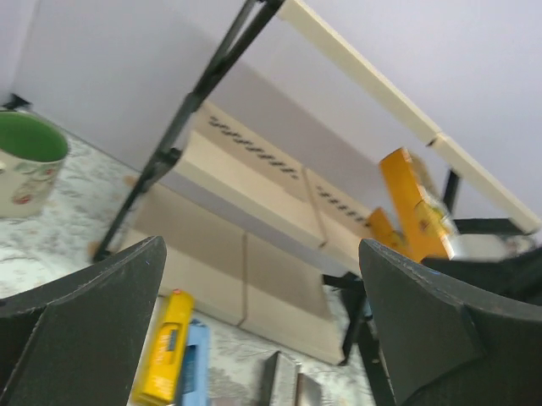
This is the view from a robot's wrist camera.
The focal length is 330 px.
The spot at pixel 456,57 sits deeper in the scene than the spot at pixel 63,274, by one hundred ninety-three millimetres.
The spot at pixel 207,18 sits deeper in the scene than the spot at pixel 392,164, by one hundred fifty-one millimetres.
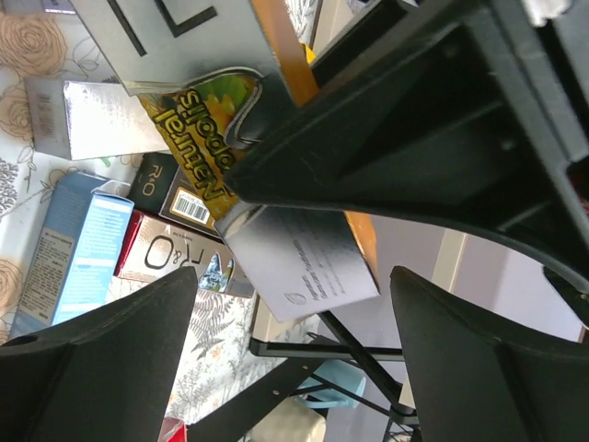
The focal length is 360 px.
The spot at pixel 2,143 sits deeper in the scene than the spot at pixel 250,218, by seventy-seven millimetres.
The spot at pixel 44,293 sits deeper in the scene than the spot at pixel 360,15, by ninety-one millimetres.
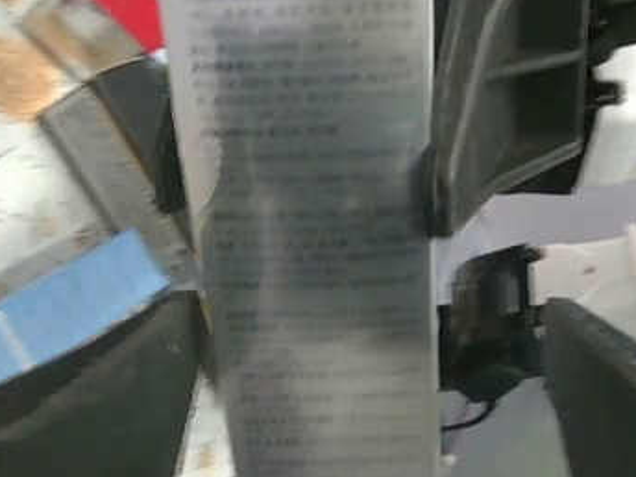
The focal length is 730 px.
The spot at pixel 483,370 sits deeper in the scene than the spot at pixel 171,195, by three hundred eighteen millimetres.
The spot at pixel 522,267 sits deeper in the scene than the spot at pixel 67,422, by three hundred seventy-one millimetres.
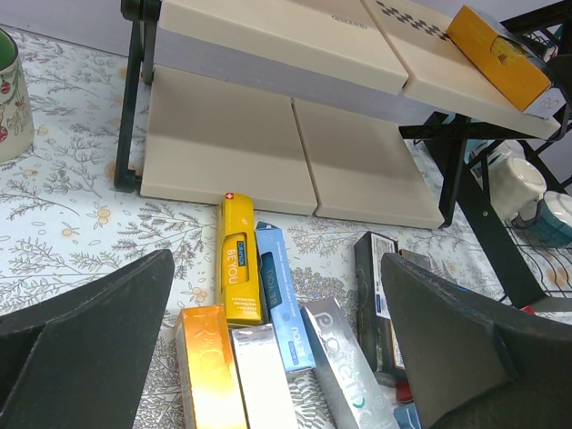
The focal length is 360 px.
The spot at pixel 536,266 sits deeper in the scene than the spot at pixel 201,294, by two hundred seventy-four millimetres.
